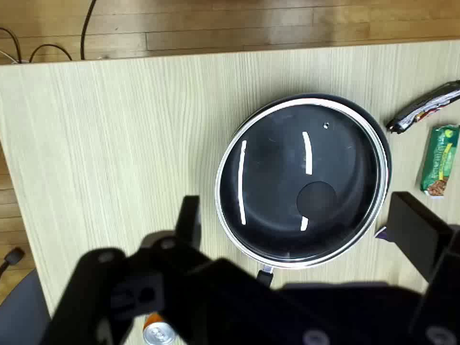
real length of the green granola bar: 0.126m
the green granola bar camera range: 0.585m
